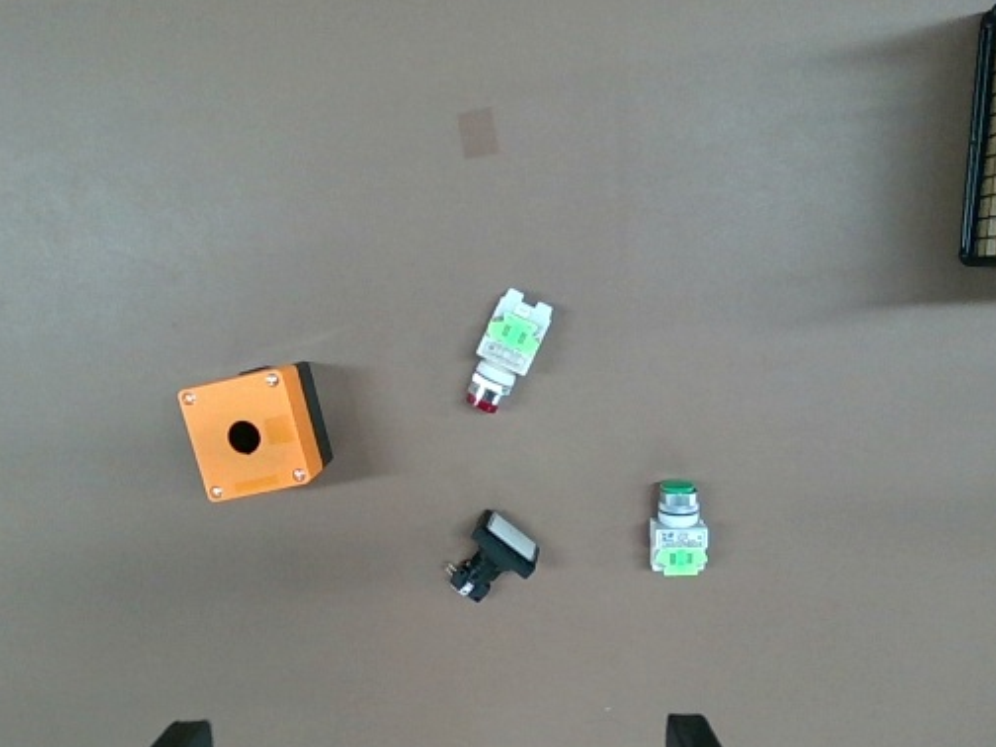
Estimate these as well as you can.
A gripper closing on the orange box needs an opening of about 8.5 cm.
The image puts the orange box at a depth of 49.3 cm.
